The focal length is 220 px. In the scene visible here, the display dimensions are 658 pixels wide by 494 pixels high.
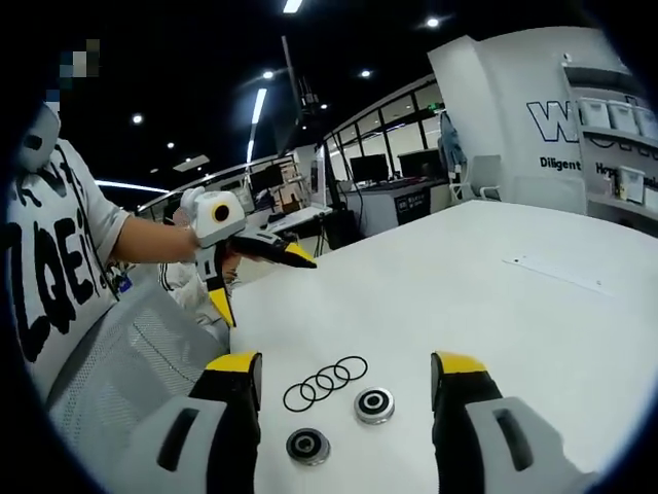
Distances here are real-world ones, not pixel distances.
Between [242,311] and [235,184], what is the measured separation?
15.527 feet

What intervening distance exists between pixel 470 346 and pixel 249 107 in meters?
3.94

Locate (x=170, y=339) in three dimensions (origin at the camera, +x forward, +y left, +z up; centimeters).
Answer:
(22.7, 24.8, -12.6)

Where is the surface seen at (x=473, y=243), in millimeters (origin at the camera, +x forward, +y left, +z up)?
(517, -366, 25)

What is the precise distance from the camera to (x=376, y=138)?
391.4 cm

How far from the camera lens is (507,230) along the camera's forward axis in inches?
21.05

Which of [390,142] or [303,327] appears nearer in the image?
[303,327]

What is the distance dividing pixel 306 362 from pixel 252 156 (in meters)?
5.08

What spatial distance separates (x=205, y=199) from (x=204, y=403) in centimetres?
24.9

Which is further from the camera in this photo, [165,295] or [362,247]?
[362,247]

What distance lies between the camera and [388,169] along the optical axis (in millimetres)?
2674

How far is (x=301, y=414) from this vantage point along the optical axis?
20.1 cm

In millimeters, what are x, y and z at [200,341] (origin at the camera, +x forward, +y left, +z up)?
(292, 235, -150)

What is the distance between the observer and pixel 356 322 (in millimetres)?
350

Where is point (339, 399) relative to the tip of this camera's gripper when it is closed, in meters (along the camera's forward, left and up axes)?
(0.089, 0.004, -0.111)

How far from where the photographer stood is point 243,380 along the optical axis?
0.10 m

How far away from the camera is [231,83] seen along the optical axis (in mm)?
2035

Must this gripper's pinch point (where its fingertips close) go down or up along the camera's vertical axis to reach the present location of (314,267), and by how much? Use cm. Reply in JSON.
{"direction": "up", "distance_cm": 4.3}

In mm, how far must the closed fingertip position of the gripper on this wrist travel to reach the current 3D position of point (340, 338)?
209

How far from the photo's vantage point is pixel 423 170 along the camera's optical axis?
2.36 meters

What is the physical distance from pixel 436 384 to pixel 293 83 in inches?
28.30

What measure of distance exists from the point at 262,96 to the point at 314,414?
10.541 ft

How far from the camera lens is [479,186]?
189.0 centimetres

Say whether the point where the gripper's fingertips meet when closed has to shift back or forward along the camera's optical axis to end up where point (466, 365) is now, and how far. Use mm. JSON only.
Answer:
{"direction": "back", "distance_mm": 19}

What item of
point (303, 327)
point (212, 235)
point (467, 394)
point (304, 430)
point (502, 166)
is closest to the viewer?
point (467, 394)

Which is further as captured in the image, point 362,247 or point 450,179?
point 450,179

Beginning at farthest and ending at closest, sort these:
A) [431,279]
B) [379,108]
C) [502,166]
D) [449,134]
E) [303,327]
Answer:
[379,108] → [449,134] → [502,166] → [431,279] → [303,327]
